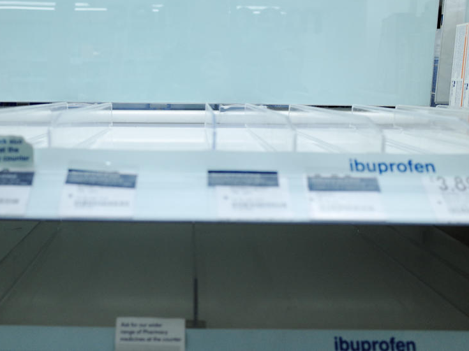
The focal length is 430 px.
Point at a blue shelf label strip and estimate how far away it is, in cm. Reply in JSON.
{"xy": [342, 184], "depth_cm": 36.2}
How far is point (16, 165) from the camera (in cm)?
37.4
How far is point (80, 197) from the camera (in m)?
0.357
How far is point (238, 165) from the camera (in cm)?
37.4
